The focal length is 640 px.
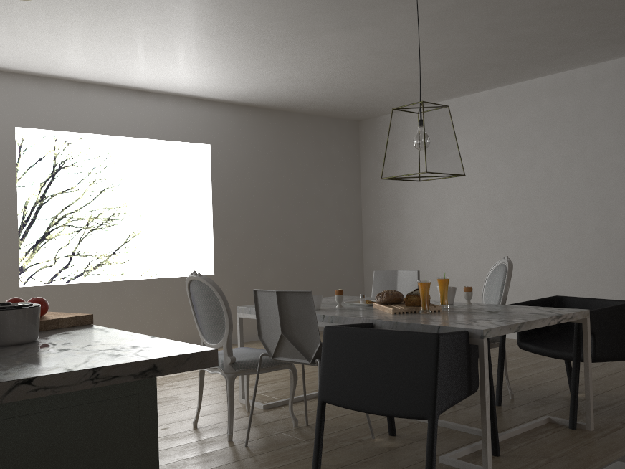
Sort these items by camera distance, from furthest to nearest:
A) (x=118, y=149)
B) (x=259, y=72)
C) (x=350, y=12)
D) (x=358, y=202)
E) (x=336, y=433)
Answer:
(x=358, y=202)
(x=118, y=149)
(x=259, y=72)
(x=350, y=12)
(x=336, y=433)

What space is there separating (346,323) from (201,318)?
762mm

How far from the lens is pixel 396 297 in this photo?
3350mm

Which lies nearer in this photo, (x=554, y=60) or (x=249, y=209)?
(x=554, y=60)

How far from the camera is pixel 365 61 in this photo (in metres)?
5.01

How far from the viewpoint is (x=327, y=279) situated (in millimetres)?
7070

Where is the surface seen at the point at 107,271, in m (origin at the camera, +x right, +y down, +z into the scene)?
(-1.89, 0.34, 5.89)

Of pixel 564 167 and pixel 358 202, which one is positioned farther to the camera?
pixel 358 202

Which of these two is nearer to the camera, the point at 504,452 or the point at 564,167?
the point at 504,452

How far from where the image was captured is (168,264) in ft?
20.6

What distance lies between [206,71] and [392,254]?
9.88 ft

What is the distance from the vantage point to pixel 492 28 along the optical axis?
4309 millimetres

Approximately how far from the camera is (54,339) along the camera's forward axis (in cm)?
161

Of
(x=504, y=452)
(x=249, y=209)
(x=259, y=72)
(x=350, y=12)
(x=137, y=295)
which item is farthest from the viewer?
(x=249, y=209)

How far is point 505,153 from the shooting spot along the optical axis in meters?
5.94

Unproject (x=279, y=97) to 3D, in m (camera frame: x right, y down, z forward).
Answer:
(-0.31, -1.32, 6.16)

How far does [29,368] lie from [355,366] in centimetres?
158

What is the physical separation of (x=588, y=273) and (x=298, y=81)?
298 cm

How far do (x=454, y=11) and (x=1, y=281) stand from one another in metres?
3.85

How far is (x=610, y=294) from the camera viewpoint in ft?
17.0

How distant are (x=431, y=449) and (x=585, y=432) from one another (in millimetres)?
1123

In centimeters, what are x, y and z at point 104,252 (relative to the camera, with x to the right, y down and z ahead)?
(-191, 17, 589)

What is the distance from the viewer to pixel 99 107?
5486mm
